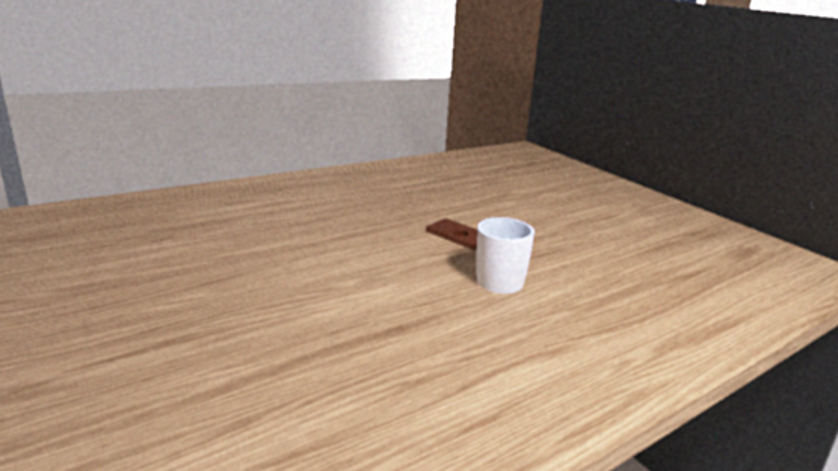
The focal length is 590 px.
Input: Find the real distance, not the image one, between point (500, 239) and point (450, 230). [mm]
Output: 197
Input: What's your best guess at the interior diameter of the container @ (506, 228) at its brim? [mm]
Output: 68
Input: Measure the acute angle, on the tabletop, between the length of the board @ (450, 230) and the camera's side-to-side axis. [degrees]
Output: 40
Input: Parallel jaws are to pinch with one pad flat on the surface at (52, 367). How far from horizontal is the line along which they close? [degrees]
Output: 90
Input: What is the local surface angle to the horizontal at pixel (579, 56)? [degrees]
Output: 90
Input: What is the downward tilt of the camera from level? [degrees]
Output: 25
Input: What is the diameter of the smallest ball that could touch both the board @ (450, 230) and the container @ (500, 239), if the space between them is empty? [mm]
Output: 61
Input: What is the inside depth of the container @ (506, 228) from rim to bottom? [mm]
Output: 72
